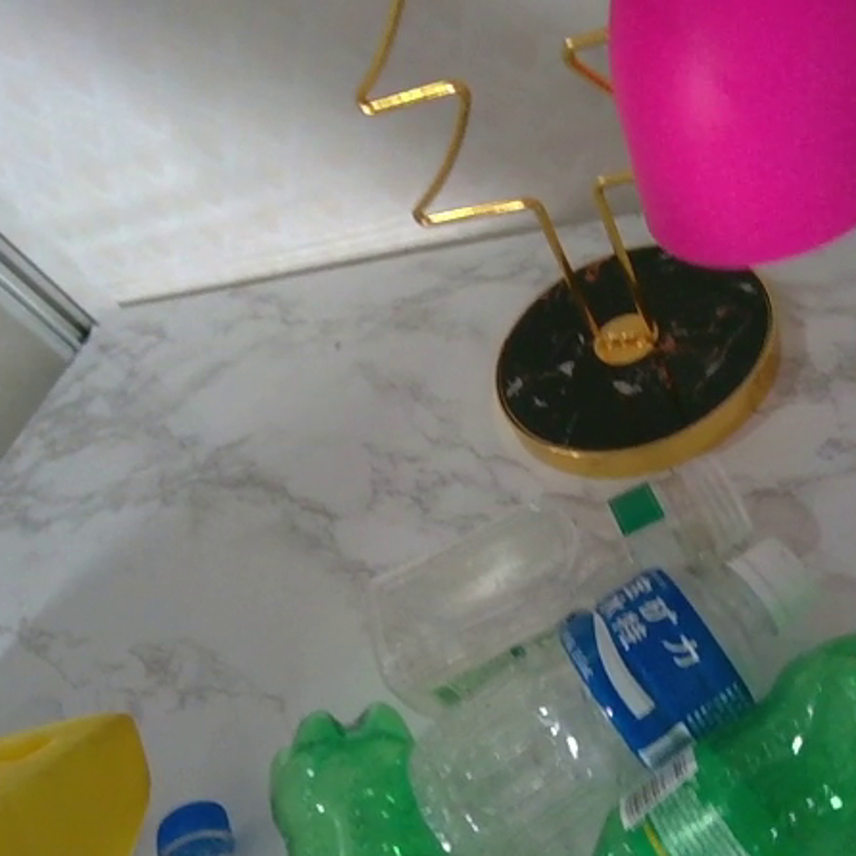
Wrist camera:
Suppose two copies of the green bottle at [762, 816] slid sideways at the same speed in opposite directions. Which way, left or right, is the one that exits the photo first going?
A: right B: left
Answer:
A
Should the camera swing left or right to bring the gold rack at [636, 373] toward the centre of the view?
A: right B: left
Answer:
A
